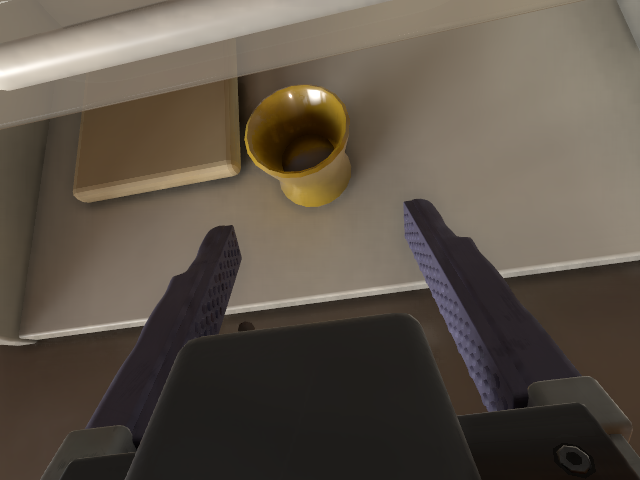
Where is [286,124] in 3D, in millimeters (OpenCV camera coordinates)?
(-17, -57, 196)

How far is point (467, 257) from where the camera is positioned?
117mm

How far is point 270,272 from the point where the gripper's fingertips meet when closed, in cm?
4.6

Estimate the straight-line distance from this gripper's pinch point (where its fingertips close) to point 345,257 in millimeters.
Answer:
33

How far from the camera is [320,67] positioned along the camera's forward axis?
0.235m

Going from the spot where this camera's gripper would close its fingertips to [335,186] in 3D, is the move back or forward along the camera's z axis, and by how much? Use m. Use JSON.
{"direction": "forward", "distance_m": 0.032}

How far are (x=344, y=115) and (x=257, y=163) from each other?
0.142ft

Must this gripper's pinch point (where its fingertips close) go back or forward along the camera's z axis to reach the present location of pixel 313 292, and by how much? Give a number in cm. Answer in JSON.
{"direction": "forward", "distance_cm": 2.6}

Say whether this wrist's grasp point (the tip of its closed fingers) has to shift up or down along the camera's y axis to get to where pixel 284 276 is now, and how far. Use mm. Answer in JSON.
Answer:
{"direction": "down", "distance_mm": 22}

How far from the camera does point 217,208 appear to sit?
8.62 inches

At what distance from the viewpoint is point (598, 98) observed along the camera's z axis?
0.649 ft

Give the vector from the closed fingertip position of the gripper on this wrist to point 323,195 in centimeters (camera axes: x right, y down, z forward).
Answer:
(0.2, -1.9, 3.2)

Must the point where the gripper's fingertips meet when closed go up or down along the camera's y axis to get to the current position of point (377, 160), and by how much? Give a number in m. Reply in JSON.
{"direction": "up", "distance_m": 0.038}

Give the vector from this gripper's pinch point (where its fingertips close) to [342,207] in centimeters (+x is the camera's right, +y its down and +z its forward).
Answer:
(1.2, -1.3, 3.7)

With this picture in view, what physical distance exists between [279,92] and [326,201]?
0.058 metres

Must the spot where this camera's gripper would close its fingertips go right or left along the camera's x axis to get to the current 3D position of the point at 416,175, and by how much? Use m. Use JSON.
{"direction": "right", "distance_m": 0.049}

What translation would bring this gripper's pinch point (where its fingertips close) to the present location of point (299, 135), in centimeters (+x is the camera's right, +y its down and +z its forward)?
(-1.1, -5.0, 3.5)

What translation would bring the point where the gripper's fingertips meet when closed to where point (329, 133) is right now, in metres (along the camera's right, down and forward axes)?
(0.005, -0.049, 0.027)

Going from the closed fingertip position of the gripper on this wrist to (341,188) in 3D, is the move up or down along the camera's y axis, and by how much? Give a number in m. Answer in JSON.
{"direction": "up", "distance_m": 0.023}

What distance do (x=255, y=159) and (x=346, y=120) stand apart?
4.3cm
